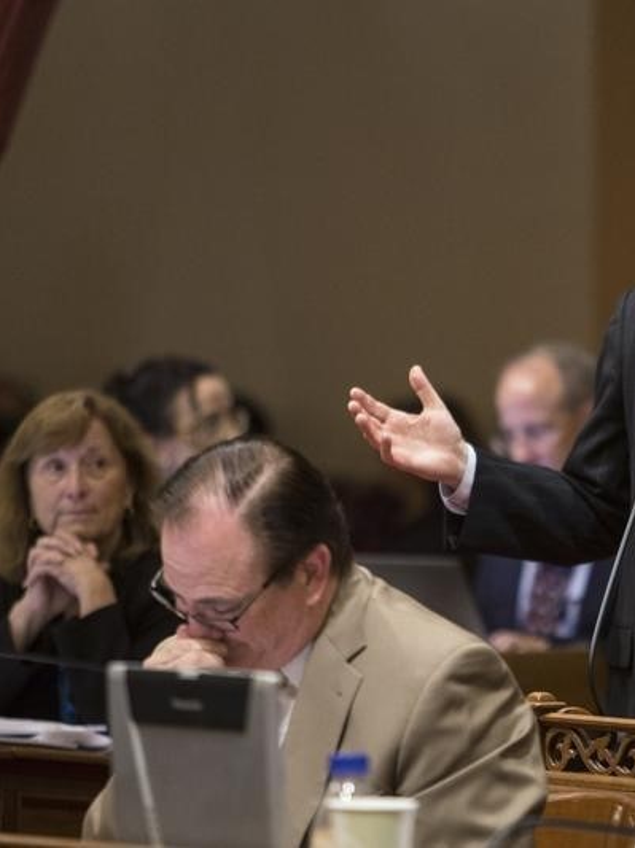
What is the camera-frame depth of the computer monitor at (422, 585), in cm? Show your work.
Opposite edges: (358, 555), (484, 634)
Physical span across the view ≈ 37.2 cm
Span in pixels = √((484 - 358)² + (634 - 555)²) = 149 px
Focal length ≈ 4770 px
Distance from the camera = focal length · physical span / span in pixels = 4770 · 37.2 / 149 = 1190.9 cm
